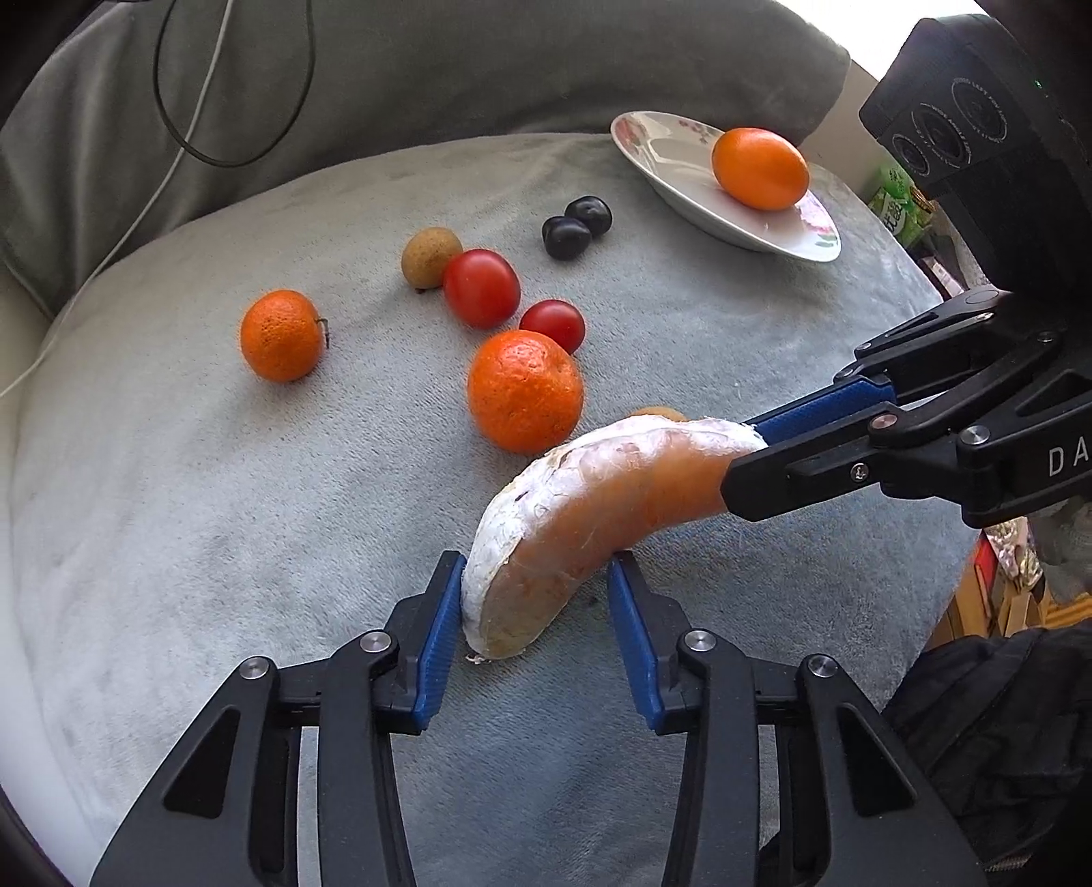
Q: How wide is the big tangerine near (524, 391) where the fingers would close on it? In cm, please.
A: Just about 3.8 centimetres.
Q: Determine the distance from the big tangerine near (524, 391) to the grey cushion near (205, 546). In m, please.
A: Approximately 0.130 metres.
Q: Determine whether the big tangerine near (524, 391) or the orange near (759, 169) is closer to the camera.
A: The big tangerine is nearer the lens.
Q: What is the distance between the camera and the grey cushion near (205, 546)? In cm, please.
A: Estimated at 11.6 centimetres.
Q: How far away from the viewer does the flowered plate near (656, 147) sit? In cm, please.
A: Somewhere near 24.1 centimetres.
